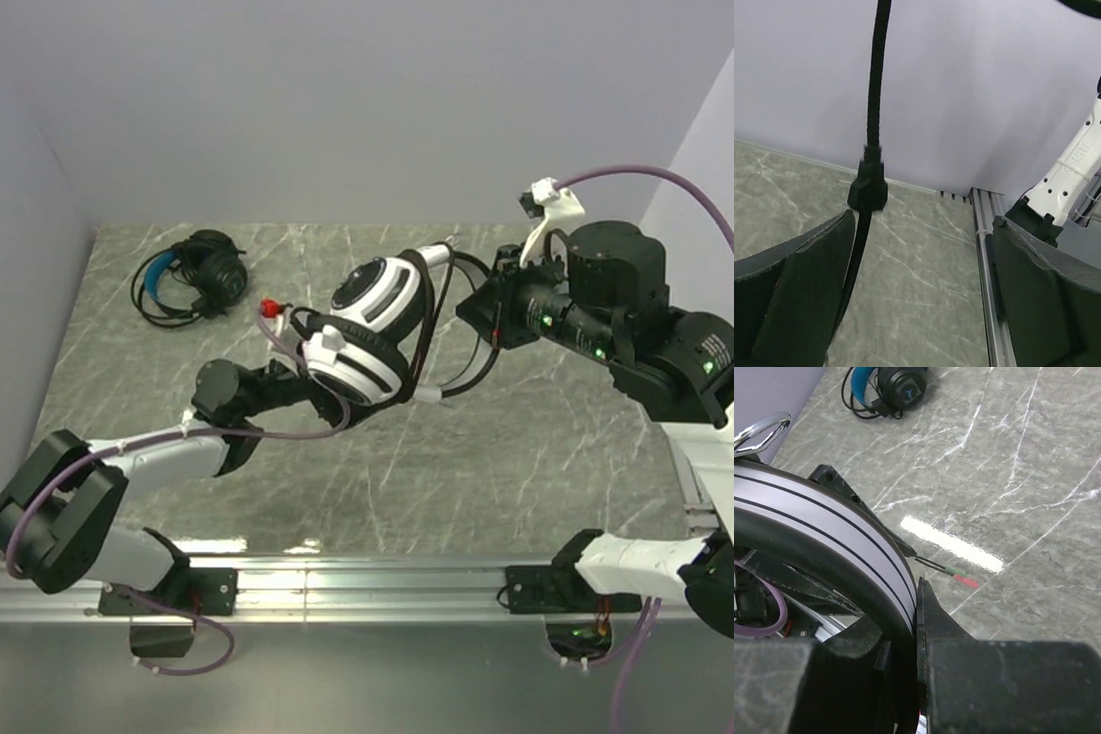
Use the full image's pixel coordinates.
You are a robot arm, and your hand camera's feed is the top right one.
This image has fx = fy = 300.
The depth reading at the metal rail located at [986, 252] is 569 millimetres.
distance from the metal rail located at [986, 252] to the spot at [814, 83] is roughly 523 millimetres
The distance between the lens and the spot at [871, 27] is 618 millimetres.
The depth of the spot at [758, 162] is 656 millimetres.
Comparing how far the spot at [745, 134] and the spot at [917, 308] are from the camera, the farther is the spot at [745, 134].
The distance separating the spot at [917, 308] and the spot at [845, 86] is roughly 497 millimetres.
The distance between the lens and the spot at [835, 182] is 661 millimetres.
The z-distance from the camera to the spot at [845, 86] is 682 millimetres.
